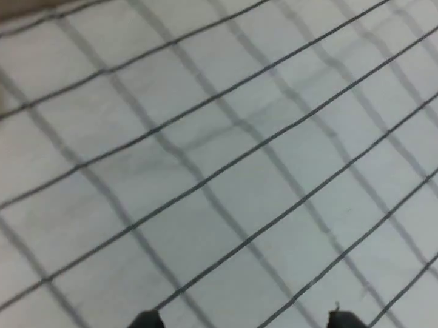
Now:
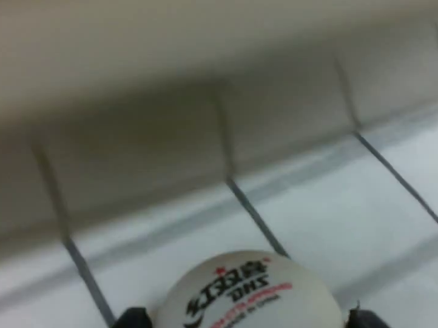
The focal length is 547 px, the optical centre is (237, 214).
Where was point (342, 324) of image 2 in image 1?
on the gripper
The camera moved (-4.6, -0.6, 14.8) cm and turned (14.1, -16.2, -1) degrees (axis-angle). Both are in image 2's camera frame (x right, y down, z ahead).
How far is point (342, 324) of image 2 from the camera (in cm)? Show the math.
Same point in image 1: it moves with the camera, so can't triangulate
Estimated depth: about 10.3 cm
